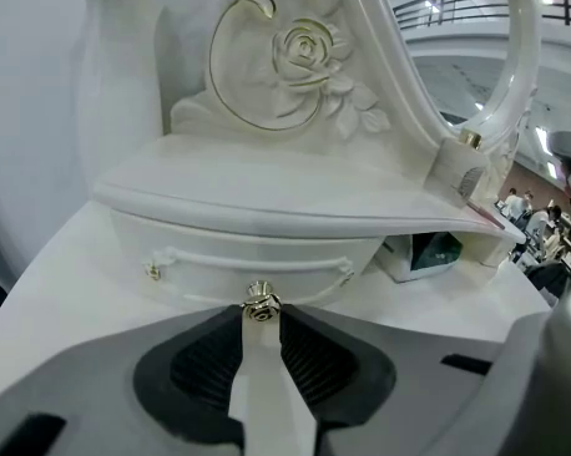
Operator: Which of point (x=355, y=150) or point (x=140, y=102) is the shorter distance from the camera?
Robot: point (x=140, y=102)
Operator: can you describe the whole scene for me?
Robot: a gripper reaches toward an ornate white dressing table that has a mirror, carved decoration and gold hardware. a small bottle-like item with a gold top sits on the upper shelf, and a white and dark green box is tucked beneath it. off to the right there's a big indoor space with people and ceiling lights.
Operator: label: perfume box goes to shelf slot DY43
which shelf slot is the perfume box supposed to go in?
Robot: slot DY43
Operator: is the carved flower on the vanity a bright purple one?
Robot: no, the carved flower is white with a bit of gold trim.
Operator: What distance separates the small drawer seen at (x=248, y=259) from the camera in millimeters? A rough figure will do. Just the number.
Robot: 105
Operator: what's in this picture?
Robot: a gripper with black fingers is right up against a white vanity with gold details, a carved flower and a mirror.
